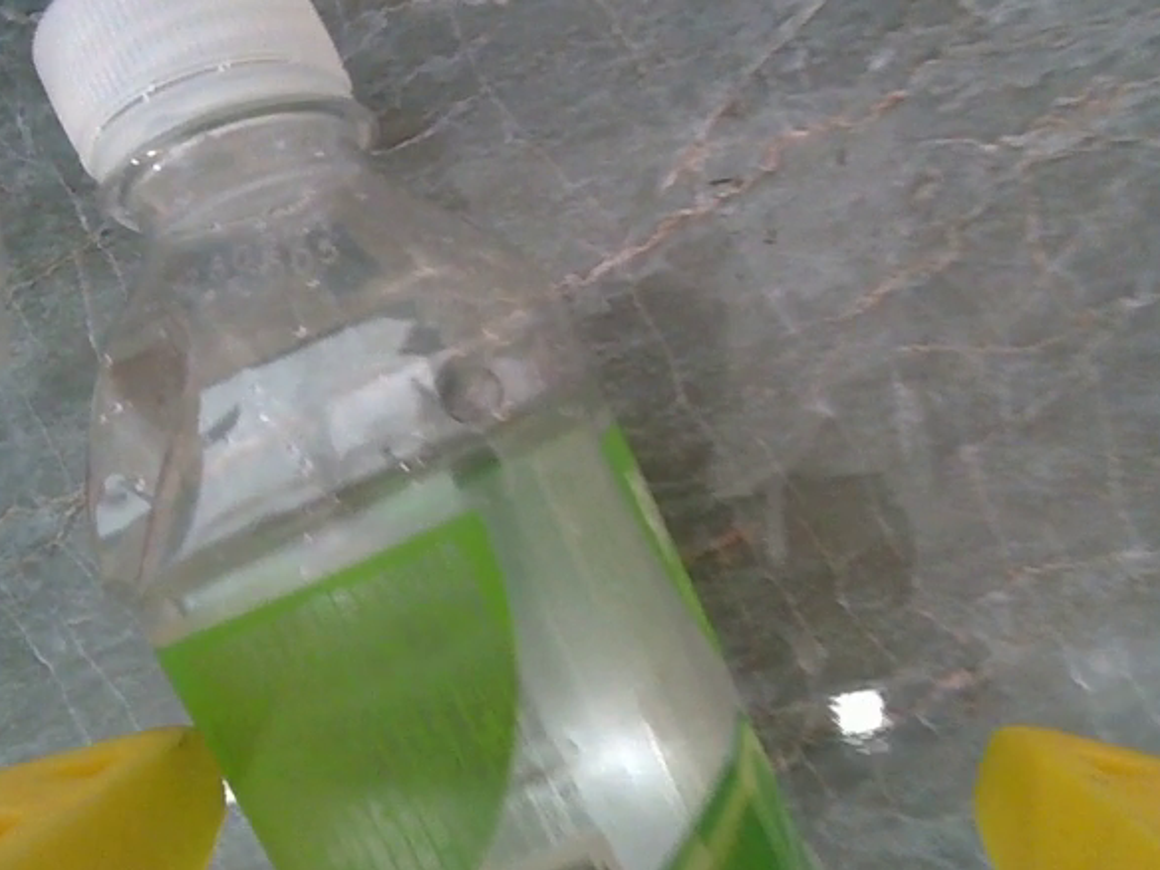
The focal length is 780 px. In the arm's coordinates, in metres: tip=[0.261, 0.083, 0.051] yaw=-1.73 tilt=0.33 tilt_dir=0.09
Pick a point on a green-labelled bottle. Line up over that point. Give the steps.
Green-labelled bottle: pixel (388, 656)
Going straight down, the gripper lands at: (597, 762)
Offset right in the picture ≈ -0.018 m
Offset up in the picture ≈ 0.021 m
Picture right, in the arm's axes = (cos(yaw), sin(yaw)) = (cos(-1.73), sin(-1.73)) = (-0.159, -0.987)
Picture up, in the arm's axes = (-sin(yaw), cos(yaw)) = (0.987, -0.159)
Move = offset right · picture right + offset up · picture up = -0.018 · (-0.159, -0.987) + 0.021 · (0.987, -0.159) = (0.024, 0.014) m
Goal = tip + move = (0.261, 0.083) + (0.024, 0.014) = (0.285, 0.097) m
Distance to move = √(0.024² + 0.014²) = 0.028 m
Lined up before moving (within 0.02 m)? 0.028 ≥ 0.02, so no
